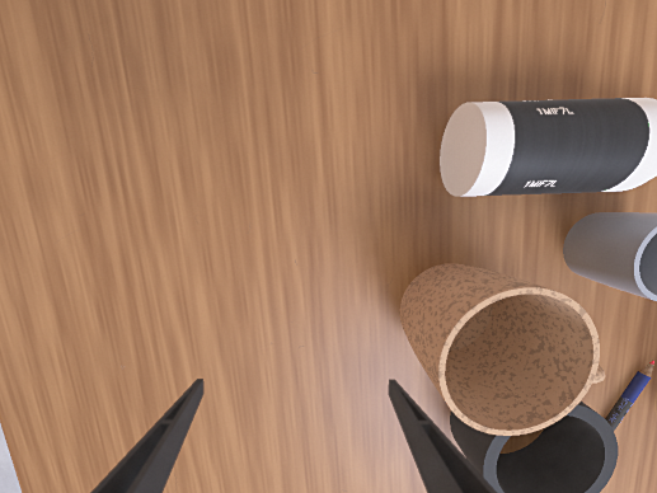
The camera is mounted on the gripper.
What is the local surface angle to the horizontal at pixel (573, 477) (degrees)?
90
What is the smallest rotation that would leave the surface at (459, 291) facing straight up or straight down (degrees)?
88
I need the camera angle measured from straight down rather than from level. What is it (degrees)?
12
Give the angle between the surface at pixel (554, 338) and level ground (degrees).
88
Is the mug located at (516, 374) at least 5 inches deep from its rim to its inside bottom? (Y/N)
N.
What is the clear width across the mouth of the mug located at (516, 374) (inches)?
3
